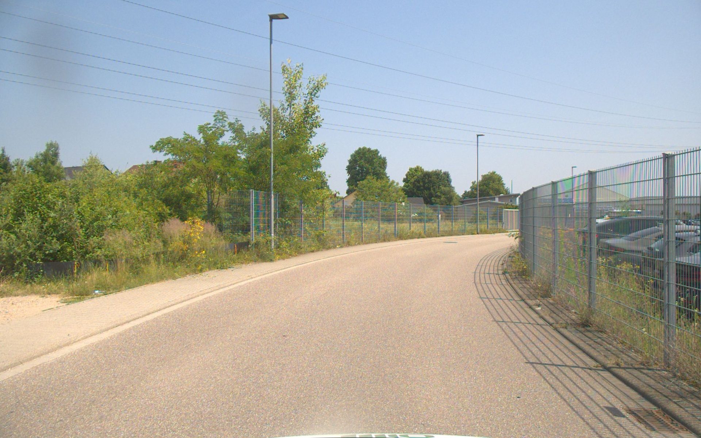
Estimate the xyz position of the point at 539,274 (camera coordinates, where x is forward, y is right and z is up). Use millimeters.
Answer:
(11439, 3545, -1094)

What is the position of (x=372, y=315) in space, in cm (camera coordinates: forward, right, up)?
(916, 26, -148)

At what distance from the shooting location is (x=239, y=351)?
21.6 feet

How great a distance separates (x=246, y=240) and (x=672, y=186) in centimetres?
1409

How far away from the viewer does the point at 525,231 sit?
614 inches

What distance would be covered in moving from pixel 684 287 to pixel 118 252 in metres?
10.6

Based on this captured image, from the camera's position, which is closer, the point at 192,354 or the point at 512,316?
the point at 192,354

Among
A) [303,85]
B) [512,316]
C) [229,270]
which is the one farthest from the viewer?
[303,85]

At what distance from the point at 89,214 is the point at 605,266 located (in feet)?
34.5

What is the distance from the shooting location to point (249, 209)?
65.4 feet

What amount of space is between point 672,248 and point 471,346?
8.01ft

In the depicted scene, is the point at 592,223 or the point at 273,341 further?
the point at 592,223

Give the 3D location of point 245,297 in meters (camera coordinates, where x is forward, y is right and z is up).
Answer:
(10.74, -2.01, -1.43)

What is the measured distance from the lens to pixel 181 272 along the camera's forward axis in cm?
1361

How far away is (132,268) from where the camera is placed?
41.1ft

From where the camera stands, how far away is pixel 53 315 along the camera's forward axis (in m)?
8.52

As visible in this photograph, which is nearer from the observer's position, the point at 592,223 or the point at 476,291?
the point at 592,223

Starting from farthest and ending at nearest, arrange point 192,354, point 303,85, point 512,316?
point 303,85 → point 512,316 → point 192,354

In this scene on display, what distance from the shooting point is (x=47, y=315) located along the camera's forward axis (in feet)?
27.7

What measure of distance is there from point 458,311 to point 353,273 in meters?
5.92

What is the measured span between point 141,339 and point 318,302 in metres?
3.75

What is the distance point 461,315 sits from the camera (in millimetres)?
9150

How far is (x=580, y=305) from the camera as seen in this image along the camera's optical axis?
9106mm
